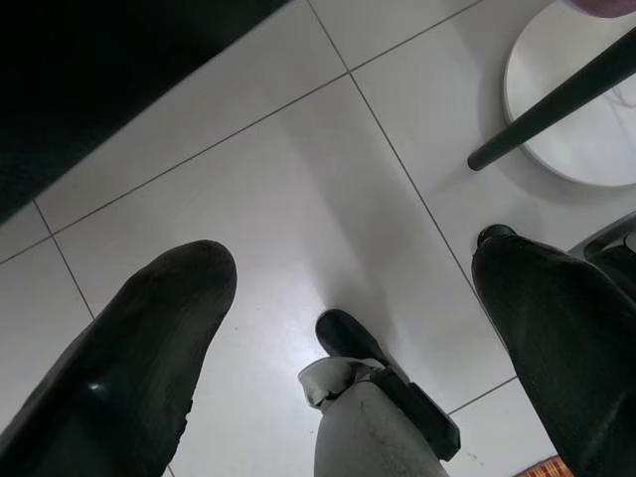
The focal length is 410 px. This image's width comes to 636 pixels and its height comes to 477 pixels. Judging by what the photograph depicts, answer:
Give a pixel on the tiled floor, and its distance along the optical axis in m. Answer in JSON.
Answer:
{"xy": [299, 179], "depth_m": 0.649}

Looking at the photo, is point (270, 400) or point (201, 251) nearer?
point (201, 251)

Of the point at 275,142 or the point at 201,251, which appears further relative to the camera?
the point at 275,142

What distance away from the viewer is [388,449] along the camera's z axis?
0.613ft

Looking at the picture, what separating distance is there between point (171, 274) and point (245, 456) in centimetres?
63.8

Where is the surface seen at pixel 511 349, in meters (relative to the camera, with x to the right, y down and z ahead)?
(0.041, 0.024, 0.089)

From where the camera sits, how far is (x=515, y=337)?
8.5cm

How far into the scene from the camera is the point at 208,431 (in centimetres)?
62.3

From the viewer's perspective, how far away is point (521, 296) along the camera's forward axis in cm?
8.1

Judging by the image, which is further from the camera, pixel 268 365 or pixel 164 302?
pixel 268 365

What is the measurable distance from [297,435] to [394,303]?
25.1cm

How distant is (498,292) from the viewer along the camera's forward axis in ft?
0.298

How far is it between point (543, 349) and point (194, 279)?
0.221ft

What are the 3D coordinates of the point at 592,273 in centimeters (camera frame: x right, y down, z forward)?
(4.6, 0.6, 6.9)

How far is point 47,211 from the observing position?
65.3 centimetres

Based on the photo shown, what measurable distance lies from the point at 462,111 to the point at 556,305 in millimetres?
652

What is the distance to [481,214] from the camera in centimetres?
64.7

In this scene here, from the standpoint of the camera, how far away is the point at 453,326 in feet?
2.073
